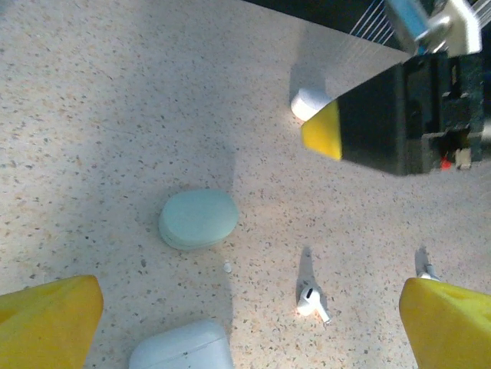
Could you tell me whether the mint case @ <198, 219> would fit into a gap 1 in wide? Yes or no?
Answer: No
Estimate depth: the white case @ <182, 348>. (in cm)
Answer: It's roughly 17.3 cm from the lens.
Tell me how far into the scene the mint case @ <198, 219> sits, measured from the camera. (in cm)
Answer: About 21.7 cm from the camera.
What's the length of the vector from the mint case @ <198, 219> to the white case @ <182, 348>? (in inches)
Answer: Straight line: 3.3 in.
